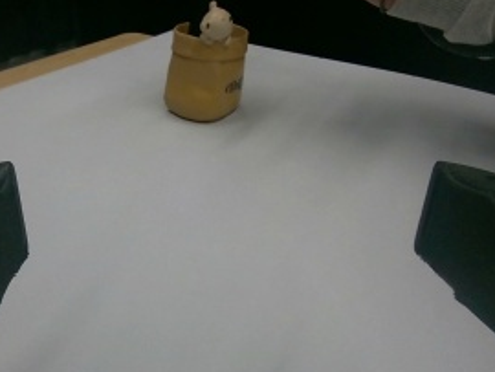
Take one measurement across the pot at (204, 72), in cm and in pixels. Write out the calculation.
Physical size: about 7.1 cm
Opposite edges: (169, 68), (242, 76)
Apparent size = sqrt((242 - 169)^2 + (76 - 68)^2) = 73 px
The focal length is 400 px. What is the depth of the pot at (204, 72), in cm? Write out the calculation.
Depth = focal length * physical size / apparent size = 400 * 7.1 / 73 = 38.9 cm
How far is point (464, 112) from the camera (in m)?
0.456
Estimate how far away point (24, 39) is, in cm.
195.3
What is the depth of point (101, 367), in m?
0.181
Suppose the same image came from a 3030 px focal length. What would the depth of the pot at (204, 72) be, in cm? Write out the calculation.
Depth = focal length * physical size / apparent size = 3030 * 7.1 / 73 = 294.7 cm
